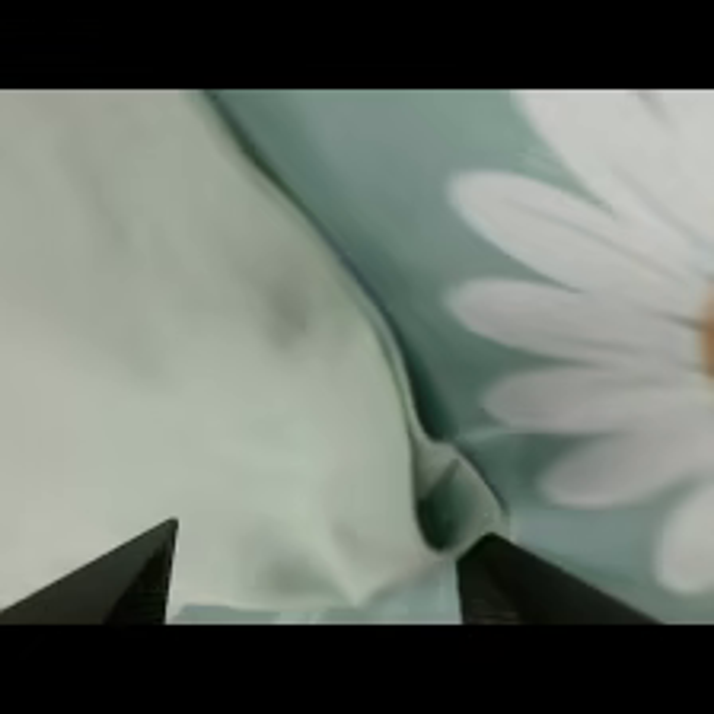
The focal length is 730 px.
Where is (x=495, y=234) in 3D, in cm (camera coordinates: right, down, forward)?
(3.4, -3.0, 13.6)

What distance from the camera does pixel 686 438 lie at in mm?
144

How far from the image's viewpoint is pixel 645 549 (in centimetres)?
16.7

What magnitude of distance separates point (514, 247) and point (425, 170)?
2.2 cm

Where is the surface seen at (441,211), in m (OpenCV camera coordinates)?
(0.025, -0.035, 0.138)

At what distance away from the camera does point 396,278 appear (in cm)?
15.2

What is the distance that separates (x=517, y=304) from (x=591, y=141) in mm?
34

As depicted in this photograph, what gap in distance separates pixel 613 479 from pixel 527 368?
0.033 meters

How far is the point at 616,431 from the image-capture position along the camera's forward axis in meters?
0.150

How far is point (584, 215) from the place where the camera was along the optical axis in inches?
4.96

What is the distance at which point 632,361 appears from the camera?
0.455ft

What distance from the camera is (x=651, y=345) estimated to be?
13.5 centimetres

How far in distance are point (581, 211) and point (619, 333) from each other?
0.025m

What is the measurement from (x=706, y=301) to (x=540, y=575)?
6.4 cm

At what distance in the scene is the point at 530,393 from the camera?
15.4cm

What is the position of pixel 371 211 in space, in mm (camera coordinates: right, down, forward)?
(12, -37, 144)

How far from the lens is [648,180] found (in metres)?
0.118
